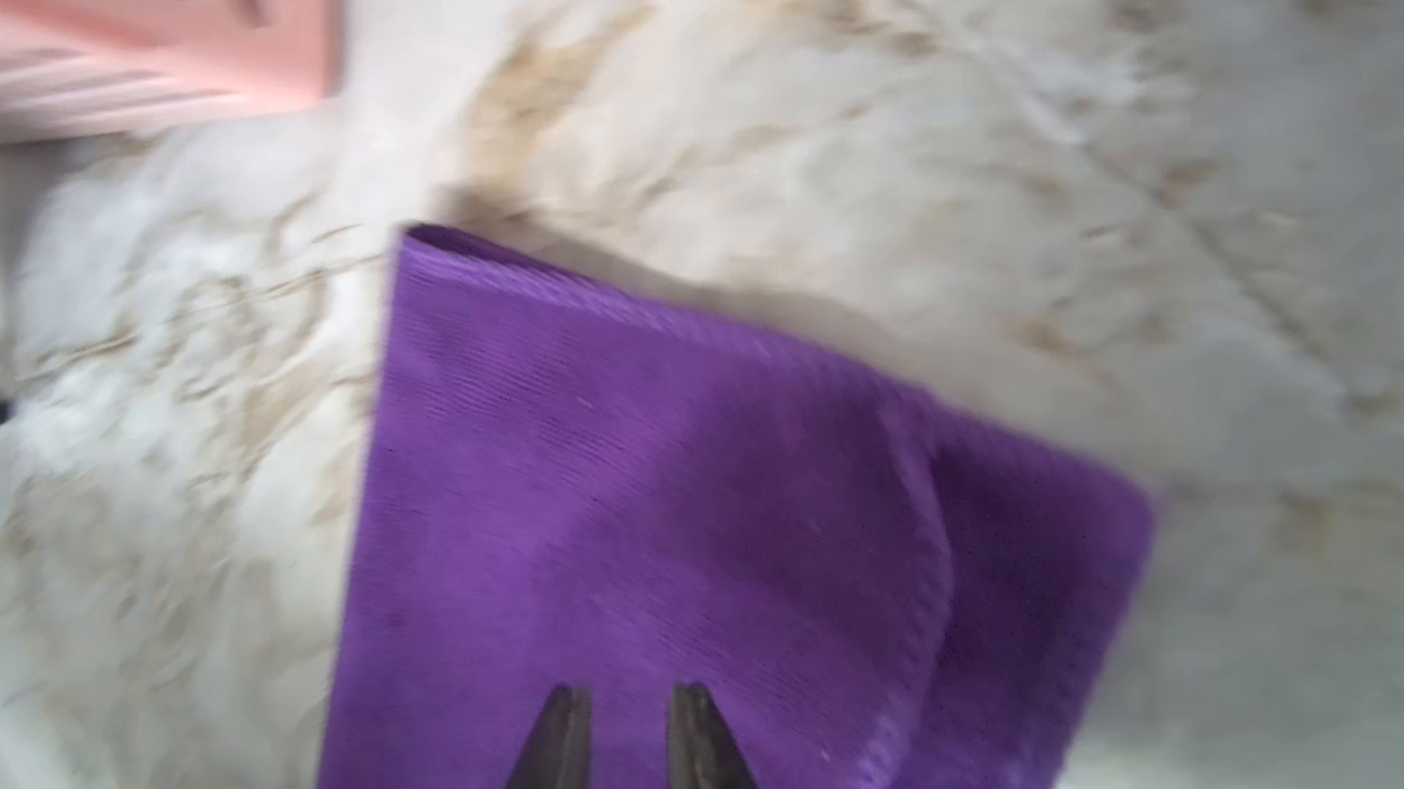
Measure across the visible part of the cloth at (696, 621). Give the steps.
Actual span ~ 16.4 cm
Opposite edges: (352, 567), (1091, 683)
Span in pixels = sqrt((1091 - 352)**2 + (683 - 567)**2) = 748 px
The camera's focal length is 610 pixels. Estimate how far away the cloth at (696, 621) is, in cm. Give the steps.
Distance from the camera = focal length * actual span / span in pixels = 610 * 16.4 / 748 = 13.4 cm
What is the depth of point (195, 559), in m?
0.208
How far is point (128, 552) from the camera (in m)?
0.227
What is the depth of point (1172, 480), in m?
0.090
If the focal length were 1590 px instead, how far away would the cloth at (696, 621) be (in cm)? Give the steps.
Distance from the camera = focal length * actual span / span in pixels = 1590 * 16.4 / 748 = 34.9 cm
